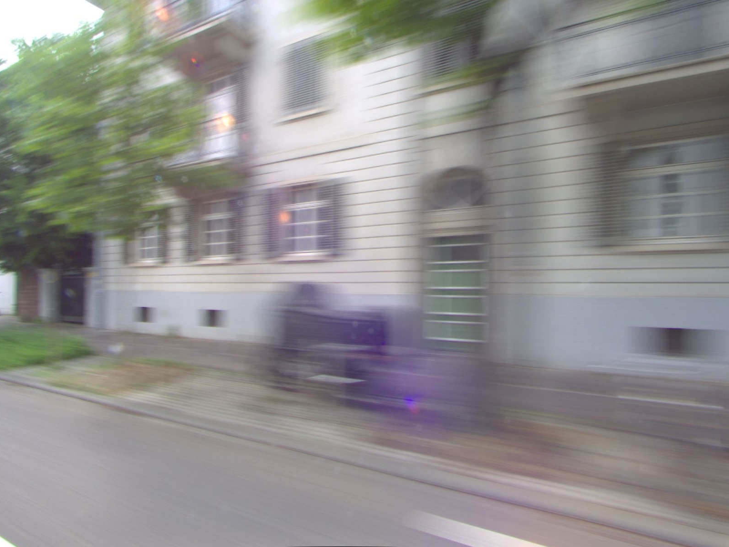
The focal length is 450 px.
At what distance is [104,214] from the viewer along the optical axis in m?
6.41

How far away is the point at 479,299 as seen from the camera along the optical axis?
422 cm

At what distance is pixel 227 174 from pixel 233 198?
3.77 metres

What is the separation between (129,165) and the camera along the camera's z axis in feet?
21.7

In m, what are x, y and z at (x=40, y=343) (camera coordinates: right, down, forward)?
(-7.08, 1.48, 9.40)

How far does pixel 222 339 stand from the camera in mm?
11776

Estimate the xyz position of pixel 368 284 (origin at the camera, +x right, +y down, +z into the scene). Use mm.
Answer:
(78, 235, 9753)

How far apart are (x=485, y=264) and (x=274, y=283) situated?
299 inches

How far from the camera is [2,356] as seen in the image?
8.44m

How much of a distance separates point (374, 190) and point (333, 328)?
501 cm

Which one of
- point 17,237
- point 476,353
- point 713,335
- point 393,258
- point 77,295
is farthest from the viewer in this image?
point 77,295

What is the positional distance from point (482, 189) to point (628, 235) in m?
4.75

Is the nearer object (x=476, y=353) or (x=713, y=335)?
(x=476, y=353)

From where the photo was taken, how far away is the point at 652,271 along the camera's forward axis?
24.6 feet

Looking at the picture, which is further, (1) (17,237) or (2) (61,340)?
(1) (17,237)

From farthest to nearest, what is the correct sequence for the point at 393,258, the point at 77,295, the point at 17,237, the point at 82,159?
1. the point at 77,295
2. the point at 17,237
3. the point at 393,258
4. the point at 82,159

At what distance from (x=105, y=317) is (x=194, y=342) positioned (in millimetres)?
5126

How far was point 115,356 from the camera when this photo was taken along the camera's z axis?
27.2 feet

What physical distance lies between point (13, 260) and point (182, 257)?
958cm

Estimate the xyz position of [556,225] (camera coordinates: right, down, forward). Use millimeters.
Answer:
(3413, -814, 8200)

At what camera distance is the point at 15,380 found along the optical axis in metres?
7.21

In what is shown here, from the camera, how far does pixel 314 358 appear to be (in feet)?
19.1
